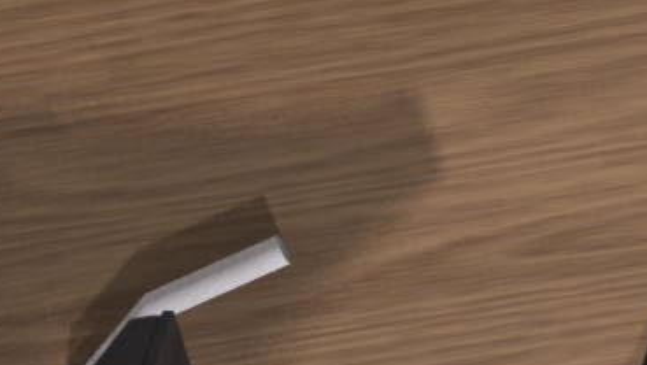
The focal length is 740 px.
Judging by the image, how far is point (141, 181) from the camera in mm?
165

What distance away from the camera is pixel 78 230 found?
0.546 ft

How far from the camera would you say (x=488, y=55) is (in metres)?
0.16

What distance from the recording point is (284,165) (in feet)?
0.53

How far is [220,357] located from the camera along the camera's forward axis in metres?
0.17

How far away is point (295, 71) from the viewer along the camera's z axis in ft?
0.53

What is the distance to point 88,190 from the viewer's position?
166 mm

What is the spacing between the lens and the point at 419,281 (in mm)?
161

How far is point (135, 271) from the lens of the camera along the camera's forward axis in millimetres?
166
